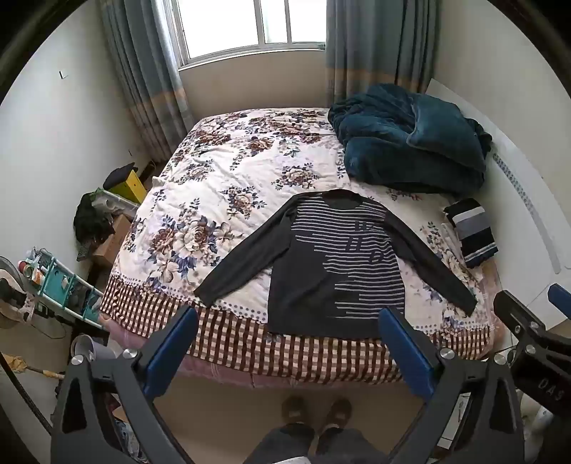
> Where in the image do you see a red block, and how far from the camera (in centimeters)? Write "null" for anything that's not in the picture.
null
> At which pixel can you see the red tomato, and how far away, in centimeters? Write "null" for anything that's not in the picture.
null
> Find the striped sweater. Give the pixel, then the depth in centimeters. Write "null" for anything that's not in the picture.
(339, 264), 75 centimetres
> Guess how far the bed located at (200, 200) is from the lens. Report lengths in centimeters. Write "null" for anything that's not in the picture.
That's 97 centimetres.
